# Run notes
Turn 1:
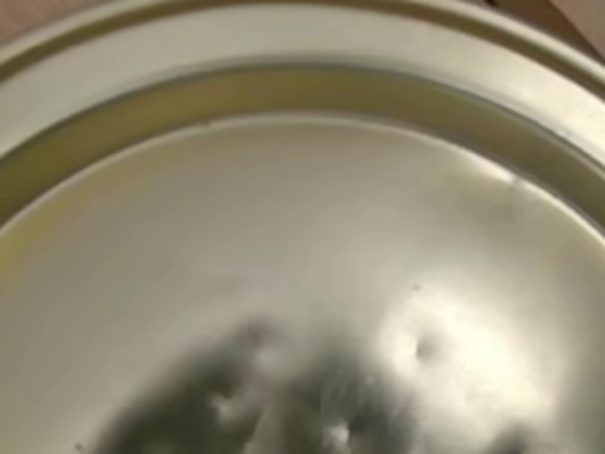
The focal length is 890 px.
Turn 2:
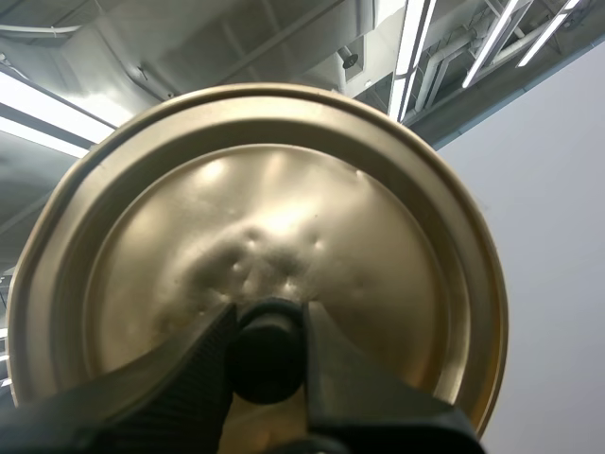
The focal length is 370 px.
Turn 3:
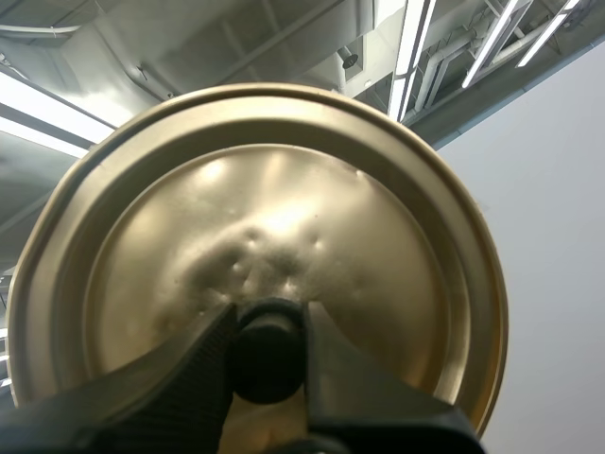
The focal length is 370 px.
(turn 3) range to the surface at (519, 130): 0.58 meters
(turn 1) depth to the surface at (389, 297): 0.13 meters
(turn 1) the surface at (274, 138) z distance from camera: 0.13 meters
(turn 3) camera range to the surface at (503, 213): 0.56 meters
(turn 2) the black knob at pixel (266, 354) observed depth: 0.11 meters
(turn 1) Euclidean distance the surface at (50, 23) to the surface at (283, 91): 0.03 meters
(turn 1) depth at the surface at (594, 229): 0.13 meters
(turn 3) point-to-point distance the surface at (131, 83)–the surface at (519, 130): 0.59 meters
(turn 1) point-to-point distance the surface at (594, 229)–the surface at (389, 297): 0.03 meters
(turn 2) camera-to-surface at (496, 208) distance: 0.57 meters
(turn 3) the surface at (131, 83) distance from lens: 0.52 meters
